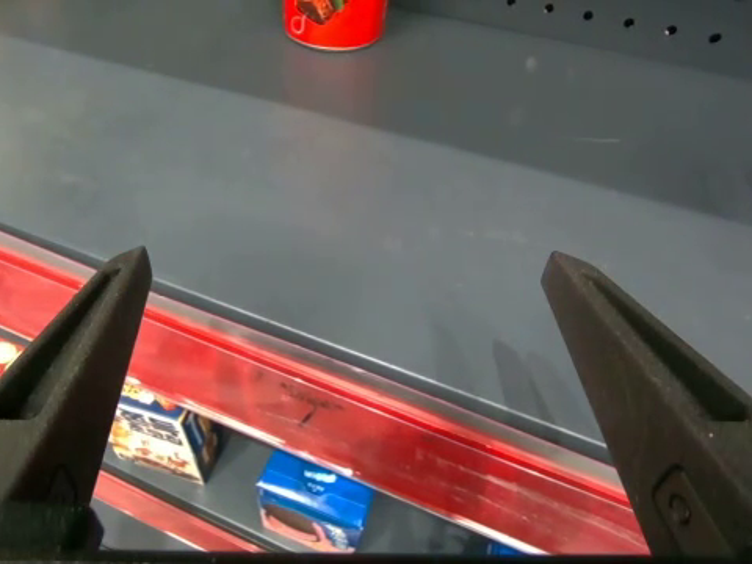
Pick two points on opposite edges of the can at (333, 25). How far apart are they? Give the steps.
True size ≈ 5.8 cm
Opposite edges: (285, 25), (383, 25)
Size in pixels = 383 - 285 = 98 px
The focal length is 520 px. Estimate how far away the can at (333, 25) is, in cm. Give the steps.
Distance from the camera = focal length · true size / size in pixels = 520 · 5.8 / 98 = 30.8 cm
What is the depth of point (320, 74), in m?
0.273
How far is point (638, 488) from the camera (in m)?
0.088
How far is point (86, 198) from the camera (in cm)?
21.0
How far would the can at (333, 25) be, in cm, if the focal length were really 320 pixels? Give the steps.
Distance from the camera = focal length · true size / size in pixels = 320 · 5.8 / 98 = 18.9 cm
